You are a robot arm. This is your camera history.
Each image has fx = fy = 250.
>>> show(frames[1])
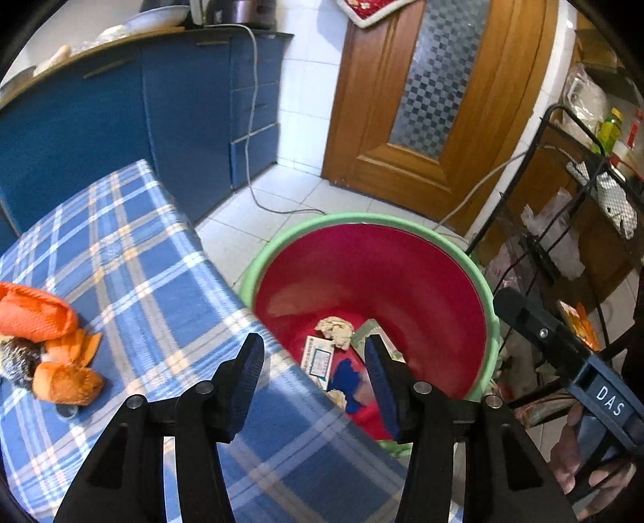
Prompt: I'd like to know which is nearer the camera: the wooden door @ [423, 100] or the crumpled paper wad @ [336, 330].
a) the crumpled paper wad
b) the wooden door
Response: a

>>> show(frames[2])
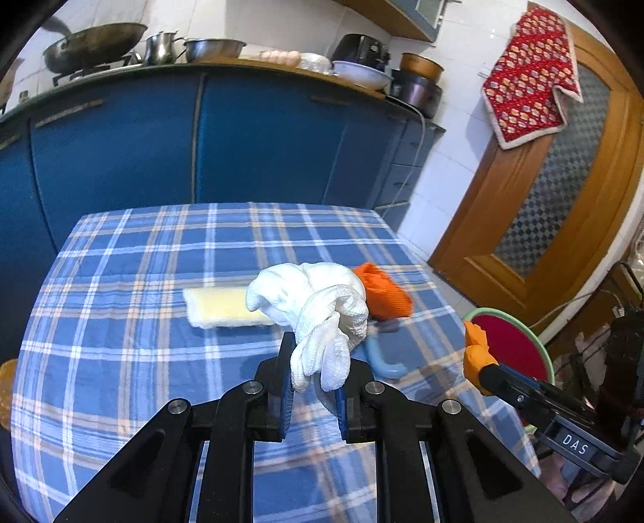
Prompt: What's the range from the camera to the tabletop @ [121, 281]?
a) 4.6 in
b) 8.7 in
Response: b

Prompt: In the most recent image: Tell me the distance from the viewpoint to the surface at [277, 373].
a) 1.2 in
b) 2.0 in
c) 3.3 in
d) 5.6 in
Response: c

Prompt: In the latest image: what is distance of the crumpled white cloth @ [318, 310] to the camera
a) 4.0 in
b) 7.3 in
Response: a

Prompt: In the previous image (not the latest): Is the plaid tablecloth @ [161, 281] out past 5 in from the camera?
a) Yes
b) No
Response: a

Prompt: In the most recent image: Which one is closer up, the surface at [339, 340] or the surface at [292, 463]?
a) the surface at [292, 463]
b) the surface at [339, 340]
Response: b

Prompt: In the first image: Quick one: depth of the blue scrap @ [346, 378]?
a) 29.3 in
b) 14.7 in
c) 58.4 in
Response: b

